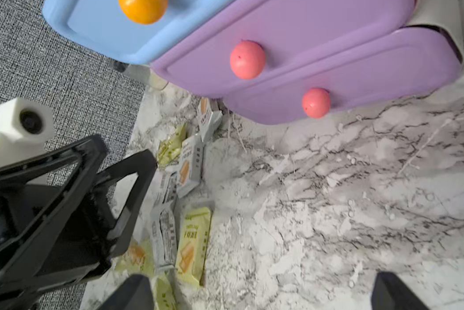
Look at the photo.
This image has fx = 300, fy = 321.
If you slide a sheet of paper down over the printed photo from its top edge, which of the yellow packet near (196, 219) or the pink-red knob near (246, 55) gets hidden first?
The pink-red knob.
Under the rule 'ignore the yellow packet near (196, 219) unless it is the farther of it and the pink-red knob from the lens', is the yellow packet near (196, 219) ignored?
No.
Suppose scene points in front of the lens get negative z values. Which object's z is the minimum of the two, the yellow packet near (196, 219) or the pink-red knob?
The yellow packet.
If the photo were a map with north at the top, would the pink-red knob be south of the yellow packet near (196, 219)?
No.
